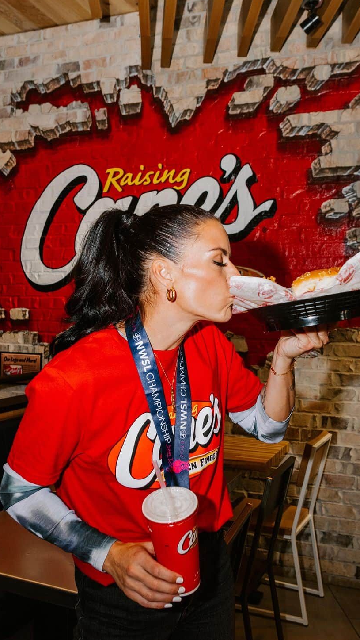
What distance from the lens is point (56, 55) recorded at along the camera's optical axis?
12.7 ft

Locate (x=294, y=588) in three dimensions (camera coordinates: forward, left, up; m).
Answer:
(3.21, -0.67, -1.58)

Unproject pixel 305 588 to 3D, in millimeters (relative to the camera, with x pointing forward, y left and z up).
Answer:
(3208, -735, -1578)

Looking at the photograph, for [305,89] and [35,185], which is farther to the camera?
[35,185]

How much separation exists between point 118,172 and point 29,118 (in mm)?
839

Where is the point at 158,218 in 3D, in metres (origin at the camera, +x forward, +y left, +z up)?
(1.28, 0.05, 0.24)

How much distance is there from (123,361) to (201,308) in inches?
8.2

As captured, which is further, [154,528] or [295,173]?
[295,173]

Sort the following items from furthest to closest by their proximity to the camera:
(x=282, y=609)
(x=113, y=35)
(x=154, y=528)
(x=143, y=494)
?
(x=113, y=35) → (x=282, y=609) → (x=143, y=494) → (x=154, y=528)

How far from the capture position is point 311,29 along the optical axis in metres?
3.18

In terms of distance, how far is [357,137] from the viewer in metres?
3.27

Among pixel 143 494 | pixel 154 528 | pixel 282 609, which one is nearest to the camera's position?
pixel 154 528

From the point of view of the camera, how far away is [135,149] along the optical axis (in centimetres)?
371

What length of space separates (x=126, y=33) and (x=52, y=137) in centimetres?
86

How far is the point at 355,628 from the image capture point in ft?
9.25

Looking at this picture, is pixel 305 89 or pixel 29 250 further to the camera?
pixel 29 250

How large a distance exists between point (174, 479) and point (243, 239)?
2511 millimetres

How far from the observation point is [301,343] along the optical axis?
1326 millimetres

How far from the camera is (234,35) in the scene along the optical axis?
11.4ft

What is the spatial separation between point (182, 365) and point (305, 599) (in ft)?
8.13

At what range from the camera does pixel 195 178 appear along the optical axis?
3.58 metres

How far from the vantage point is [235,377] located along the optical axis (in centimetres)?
146

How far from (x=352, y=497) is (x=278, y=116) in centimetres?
236
